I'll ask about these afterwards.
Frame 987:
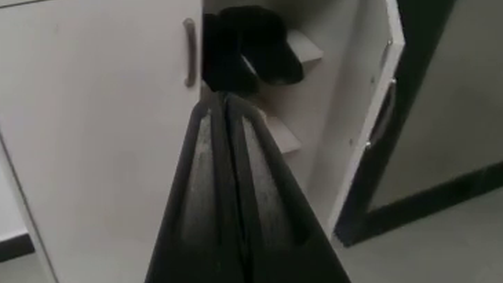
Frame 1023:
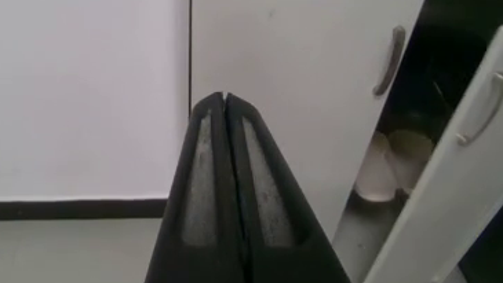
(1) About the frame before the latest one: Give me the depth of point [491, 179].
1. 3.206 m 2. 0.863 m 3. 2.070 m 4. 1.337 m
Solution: 4. 1.337 m
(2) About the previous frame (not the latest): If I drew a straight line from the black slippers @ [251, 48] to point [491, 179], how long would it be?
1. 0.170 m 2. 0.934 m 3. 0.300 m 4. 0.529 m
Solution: 2. 0.934 m
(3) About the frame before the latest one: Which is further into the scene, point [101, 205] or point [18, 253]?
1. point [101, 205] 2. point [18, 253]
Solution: 2. point [18, 253]
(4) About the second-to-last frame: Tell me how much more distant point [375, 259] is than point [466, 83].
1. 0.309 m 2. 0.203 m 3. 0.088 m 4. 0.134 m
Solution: 1. 0.309 m
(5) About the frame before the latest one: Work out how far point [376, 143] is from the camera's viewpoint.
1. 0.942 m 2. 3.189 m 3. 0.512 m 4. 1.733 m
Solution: 1. 0.942 m
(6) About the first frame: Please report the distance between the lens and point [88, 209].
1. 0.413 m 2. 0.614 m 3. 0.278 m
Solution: 2. 0.614 m
